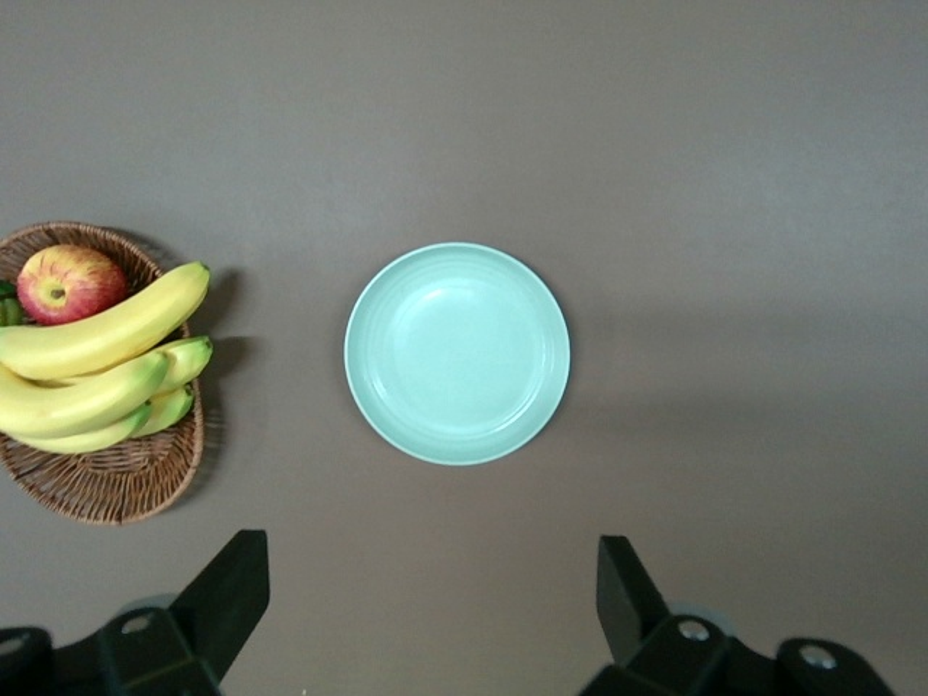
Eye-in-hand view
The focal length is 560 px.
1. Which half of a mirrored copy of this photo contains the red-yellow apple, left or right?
right
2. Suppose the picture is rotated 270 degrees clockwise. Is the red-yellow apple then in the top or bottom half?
bottom
